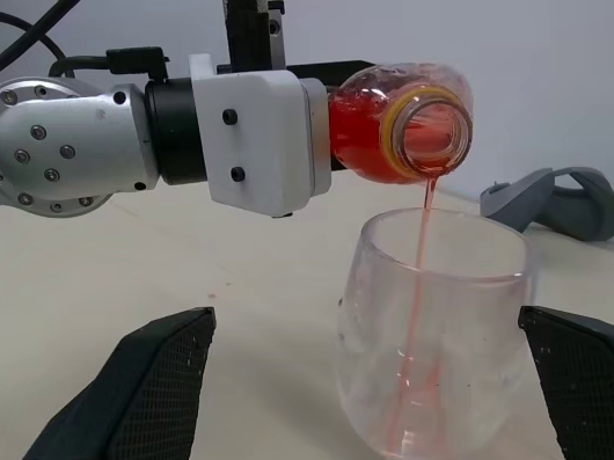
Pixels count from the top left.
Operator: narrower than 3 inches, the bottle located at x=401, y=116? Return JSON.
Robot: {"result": true}
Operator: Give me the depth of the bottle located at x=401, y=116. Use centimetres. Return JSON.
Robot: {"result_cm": 15}
